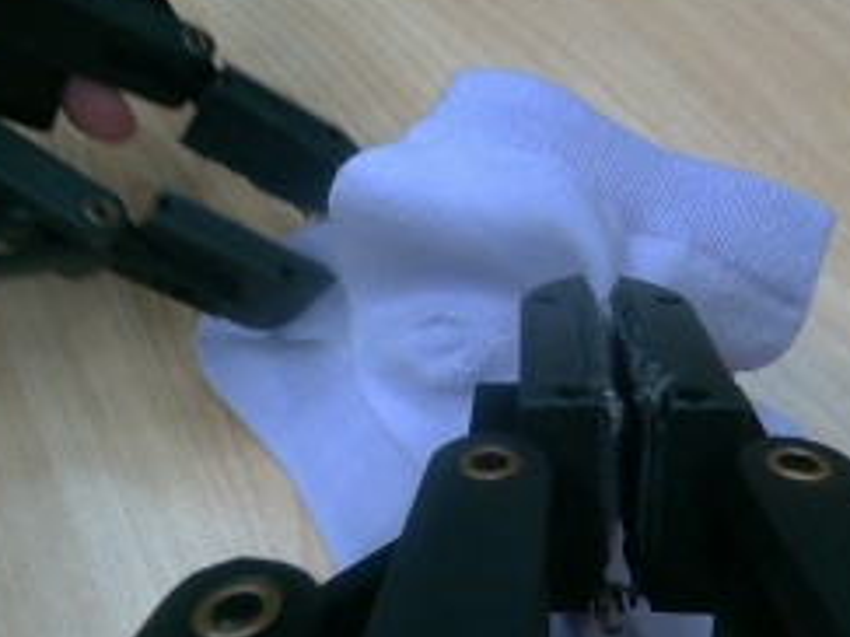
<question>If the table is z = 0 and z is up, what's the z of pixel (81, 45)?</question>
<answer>5.8 cm</answer>
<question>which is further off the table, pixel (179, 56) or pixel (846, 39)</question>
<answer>pixel (179, 56)</answer>
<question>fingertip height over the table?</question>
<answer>6.0 cm</answer>
